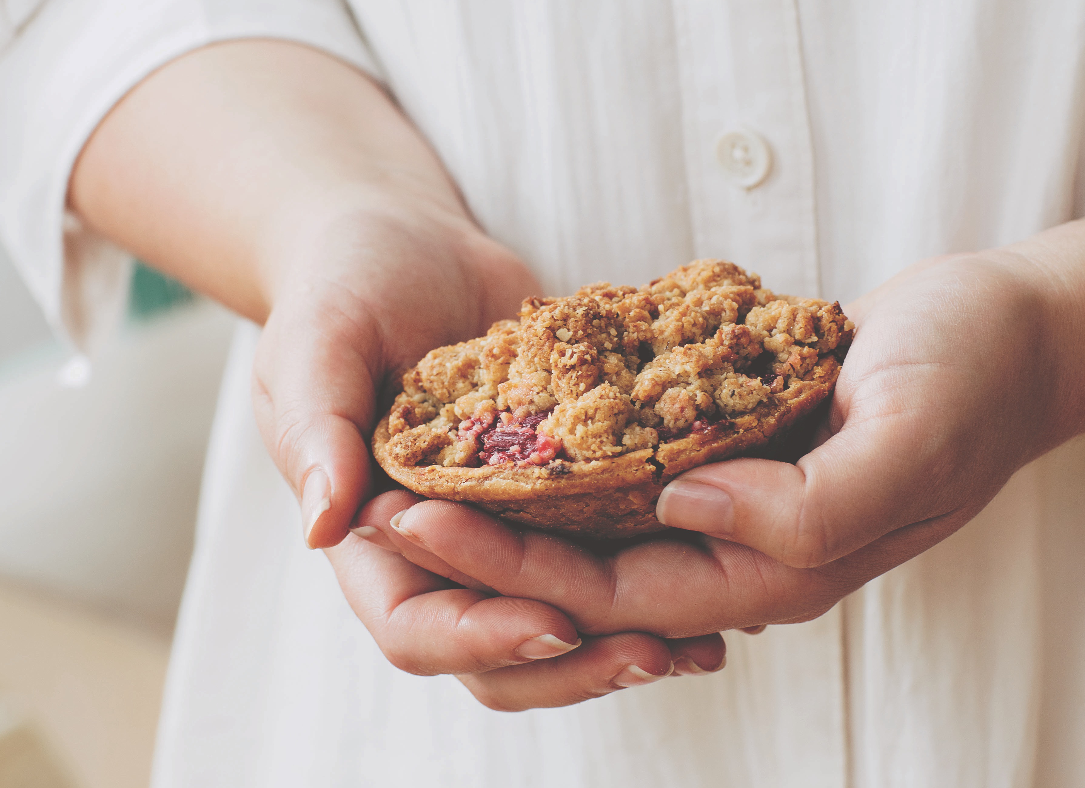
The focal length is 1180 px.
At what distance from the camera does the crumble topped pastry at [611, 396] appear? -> 26.1 cm
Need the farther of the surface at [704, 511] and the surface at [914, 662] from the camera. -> the surface at [914, 662]
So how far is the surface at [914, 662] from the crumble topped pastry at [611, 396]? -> 13.7 cm
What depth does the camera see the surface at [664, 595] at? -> 26.5 cm
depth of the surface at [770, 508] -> 24.6 cm
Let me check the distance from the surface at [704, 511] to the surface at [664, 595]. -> 2.7 cm
